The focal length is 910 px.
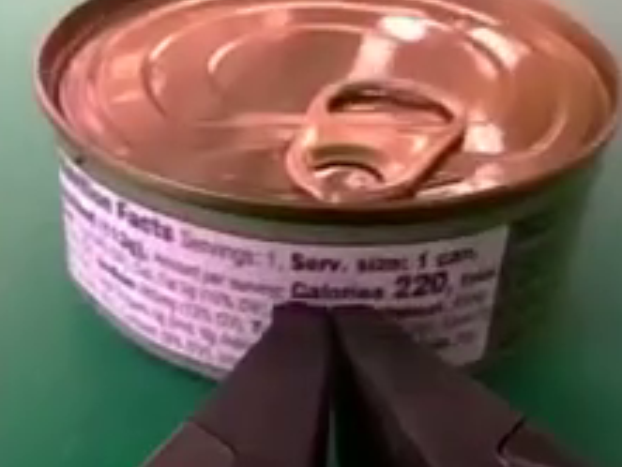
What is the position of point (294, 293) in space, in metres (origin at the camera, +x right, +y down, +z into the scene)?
(-0.002, 0.007, 0.110)

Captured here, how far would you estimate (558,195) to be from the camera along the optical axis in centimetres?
11.1

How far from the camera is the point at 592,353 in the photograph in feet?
0.424

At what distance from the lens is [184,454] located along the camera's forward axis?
0.226 feet

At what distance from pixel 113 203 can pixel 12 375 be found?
1.14 inches

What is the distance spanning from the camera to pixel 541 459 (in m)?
0.070

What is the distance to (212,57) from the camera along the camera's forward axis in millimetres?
143

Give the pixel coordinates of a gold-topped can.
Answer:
[330,150]

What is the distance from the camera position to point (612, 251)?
0.150 meters

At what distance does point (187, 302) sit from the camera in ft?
0.380

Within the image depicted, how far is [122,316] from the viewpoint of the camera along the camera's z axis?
0.409 ft

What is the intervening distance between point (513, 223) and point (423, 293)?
1.3 centimetres

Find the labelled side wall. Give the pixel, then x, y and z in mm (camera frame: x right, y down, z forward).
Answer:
(296, 279), at (-2, 5, 109)

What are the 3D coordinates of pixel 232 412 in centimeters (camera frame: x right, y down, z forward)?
(-0.7, 1.5, 7.7)
